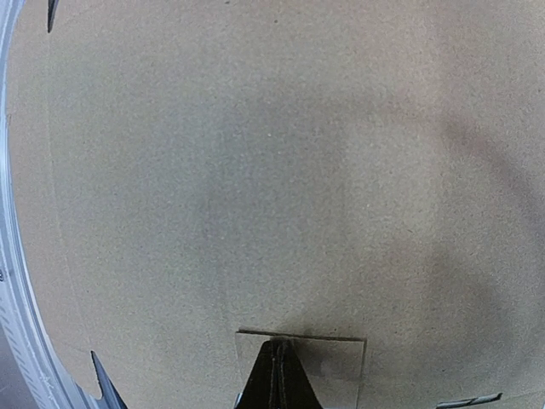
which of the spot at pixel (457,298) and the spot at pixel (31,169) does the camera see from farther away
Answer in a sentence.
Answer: The spot at pixel (31,169) lies farther out.
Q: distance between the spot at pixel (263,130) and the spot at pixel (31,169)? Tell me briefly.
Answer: Roughly 12.9 cm in a straight line.
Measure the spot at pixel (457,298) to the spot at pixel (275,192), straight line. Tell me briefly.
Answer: Best guess: 6.6 cm.
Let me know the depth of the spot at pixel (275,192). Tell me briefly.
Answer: Somewhere near 8.4 cm.
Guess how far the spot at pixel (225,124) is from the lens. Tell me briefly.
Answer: Close to 8.4 cm.
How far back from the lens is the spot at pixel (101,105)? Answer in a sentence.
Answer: The depth is 9.6 cm.
